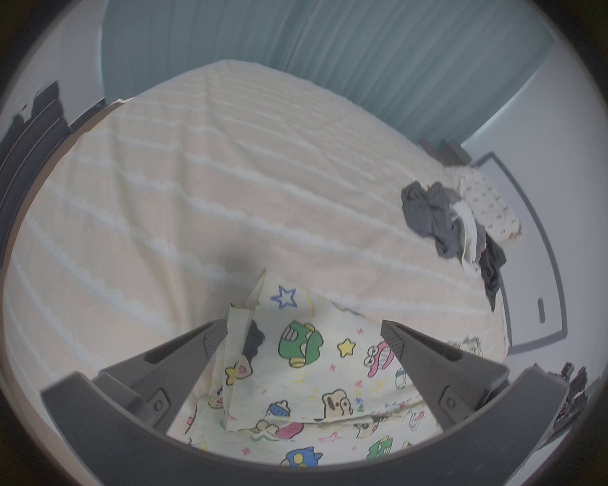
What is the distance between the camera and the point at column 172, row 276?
About 13.8 cm
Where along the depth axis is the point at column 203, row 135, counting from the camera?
About 23.6 cm
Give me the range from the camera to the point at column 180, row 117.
About 23.7 cm
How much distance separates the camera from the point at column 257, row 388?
About 10.8 cm
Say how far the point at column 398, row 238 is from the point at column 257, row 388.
About 34.1 cm
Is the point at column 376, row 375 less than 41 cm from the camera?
Yes
